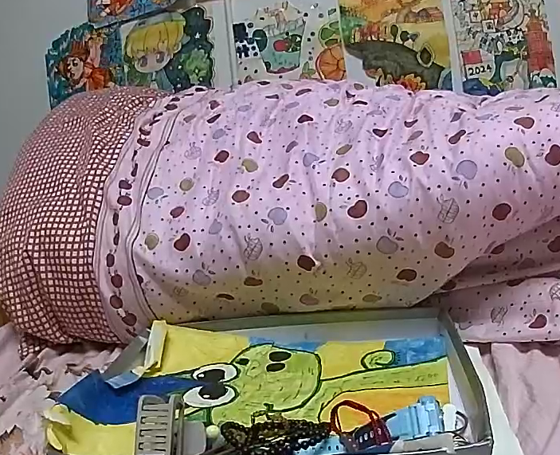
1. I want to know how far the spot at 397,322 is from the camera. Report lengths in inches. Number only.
20.2
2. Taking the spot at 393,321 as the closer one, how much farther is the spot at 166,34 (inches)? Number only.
27.6
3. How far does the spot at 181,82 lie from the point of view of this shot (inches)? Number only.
48.5
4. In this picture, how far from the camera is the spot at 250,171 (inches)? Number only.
21.1
